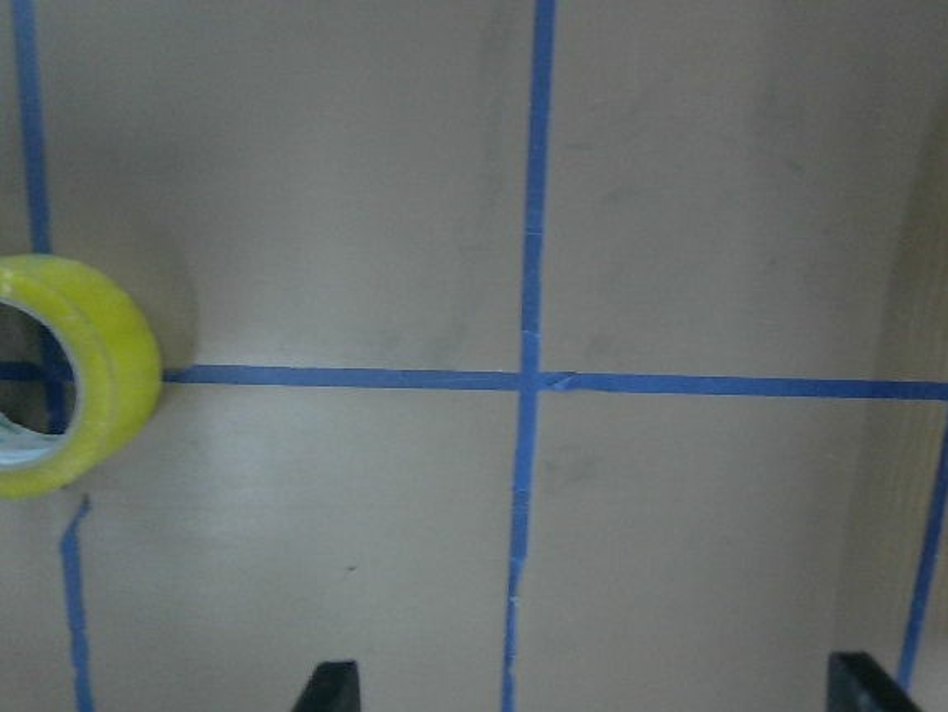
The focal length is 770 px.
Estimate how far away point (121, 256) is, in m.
0.377
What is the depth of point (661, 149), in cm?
37.5
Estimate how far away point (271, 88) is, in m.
0.360
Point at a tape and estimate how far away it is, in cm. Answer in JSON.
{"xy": [96, 322], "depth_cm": 34.7}
